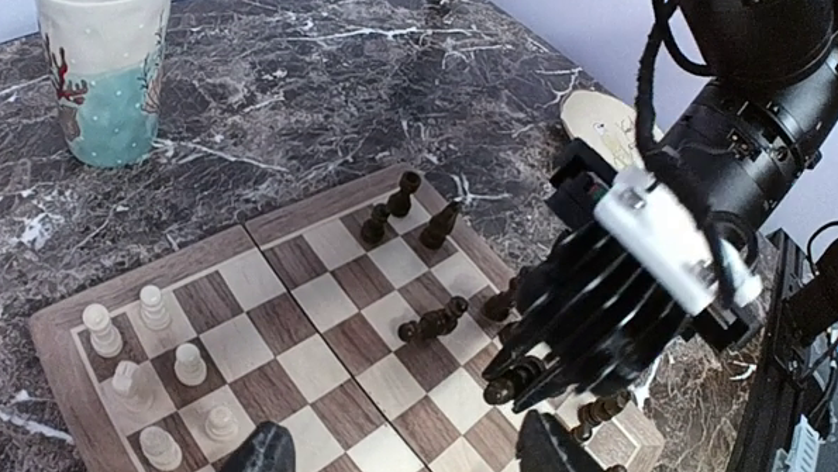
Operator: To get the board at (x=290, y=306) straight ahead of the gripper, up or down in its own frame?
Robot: down
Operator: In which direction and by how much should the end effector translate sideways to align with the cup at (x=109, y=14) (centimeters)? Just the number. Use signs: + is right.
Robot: -15.9
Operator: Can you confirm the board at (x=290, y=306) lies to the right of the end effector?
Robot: No.
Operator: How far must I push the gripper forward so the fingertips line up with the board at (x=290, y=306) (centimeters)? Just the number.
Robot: 14.8
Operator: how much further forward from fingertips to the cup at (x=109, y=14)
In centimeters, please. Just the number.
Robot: 17.4
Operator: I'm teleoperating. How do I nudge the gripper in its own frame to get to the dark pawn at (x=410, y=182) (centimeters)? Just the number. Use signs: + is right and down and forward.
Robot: [0.5, 4.1, 23.0]
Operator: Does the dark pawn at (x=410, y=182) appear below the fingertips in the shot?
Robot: No.
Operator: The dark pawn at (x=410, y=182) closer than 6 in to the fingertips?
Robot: No.
